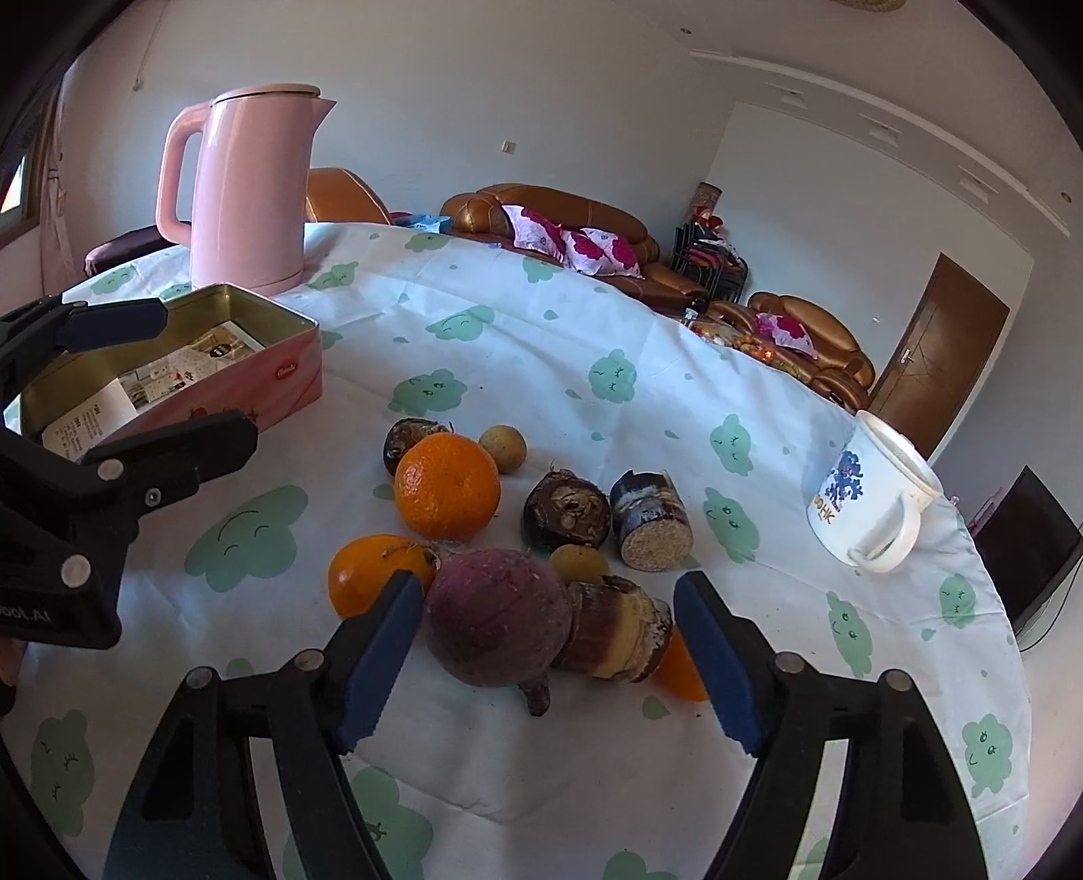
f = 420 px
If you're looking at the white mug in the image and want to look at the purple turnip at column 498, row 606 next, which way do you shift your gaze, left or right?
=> left
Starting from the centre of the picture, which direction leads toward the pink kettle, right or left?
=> left
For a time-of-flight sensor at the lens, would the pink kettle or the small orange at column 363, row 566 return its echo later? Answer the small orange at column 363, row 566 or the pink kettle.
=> the pink kettle
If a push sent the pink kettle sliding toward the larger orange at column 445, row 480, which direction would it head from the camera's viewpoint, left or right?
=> right
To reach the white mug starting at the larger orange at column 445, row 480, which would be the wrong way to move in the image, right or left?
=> left
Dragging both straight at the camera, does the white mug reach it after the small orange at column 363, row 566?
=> yes
